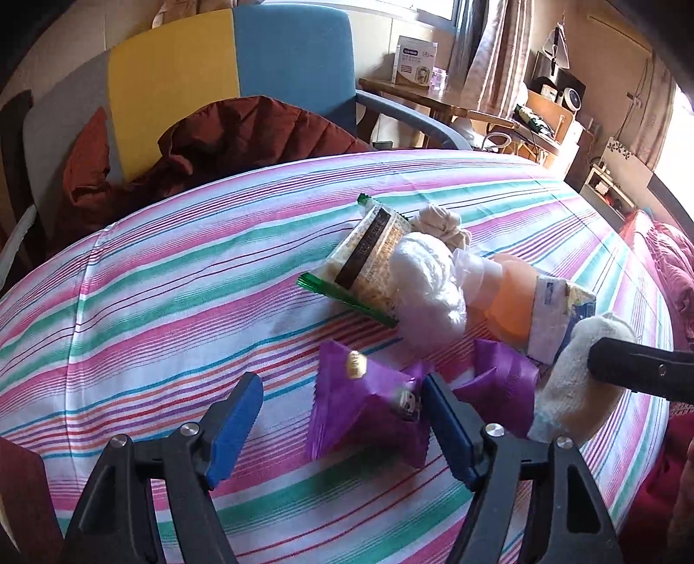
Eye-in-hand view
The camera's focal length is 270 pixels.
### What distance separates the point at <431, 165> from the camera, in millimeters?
326 millimeters

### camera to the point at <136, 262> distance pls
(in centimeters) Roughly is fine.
18 centimeters

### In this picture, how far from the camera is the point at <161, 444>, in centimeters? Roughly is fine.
6 centimeters

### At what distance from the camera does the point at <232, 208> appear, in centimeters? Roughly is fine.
23 centimeters

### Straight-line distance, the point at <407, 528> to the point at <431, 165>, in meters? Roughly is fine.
0.40 meters

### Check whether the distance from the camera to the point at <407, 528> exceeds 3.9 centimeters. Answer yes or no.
yes

